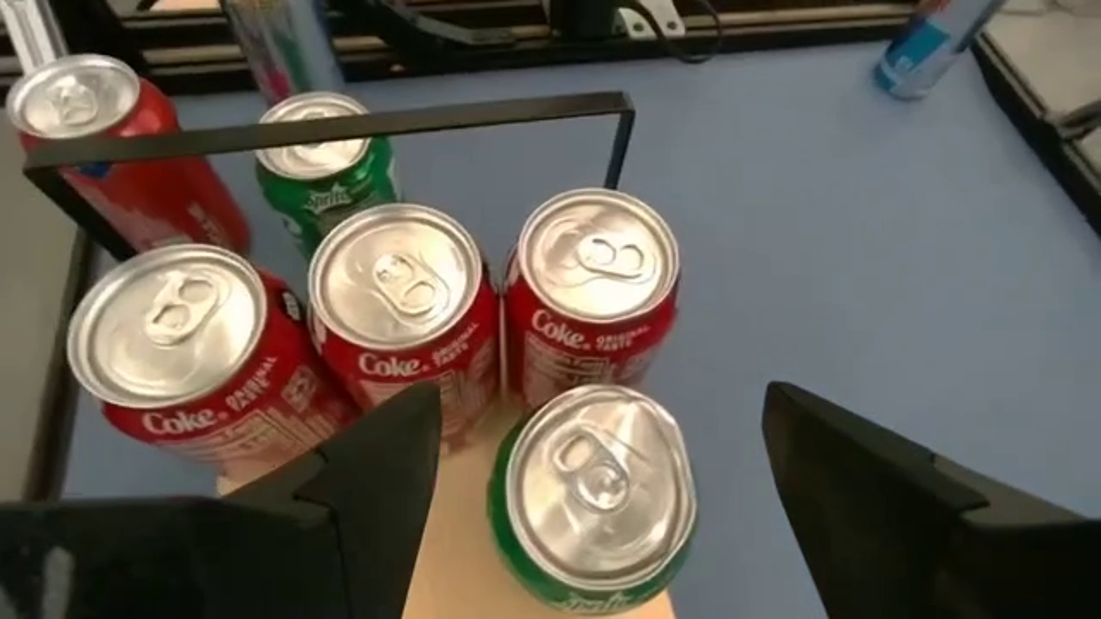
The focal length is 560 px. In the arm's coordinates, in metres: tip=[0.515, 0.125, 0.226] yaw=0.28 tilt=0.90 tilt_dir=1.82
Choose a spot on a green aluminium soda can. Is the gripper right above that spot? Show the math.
Green aluminium soda can: pixel (590, 501)
Going straight down, the gripper lands at: (591, 475)
Gap right in the picture ≈ -0.001 m
Gap up in the picture ≈ -0.006 m
Picture right, in the arm's axes = (cos(yaw), sin(yaw)) = (cos(0.28), sin(0.28)) = (0.961, 0.276)
Picture up, in the arm's axes = (-sin(yaw), cos(yaw)) = (-0.276, 0.961)
Move = gap right * picture right + gap up * picture up = -0.001 * (0.961, 0.276) + (-0.006) * (-0.276, 0.961) = (0.001, -0.006) m
Goal = tip + move = (0.515, 0.125) + (0.001, -0.006) = (0.516, 0.119) m
Length of the move = sqrt(0.001^2 + (-0.006)^2) = 0.006 m
Lined up (within 0.02 m)? 0.006 < 0.02, so yes
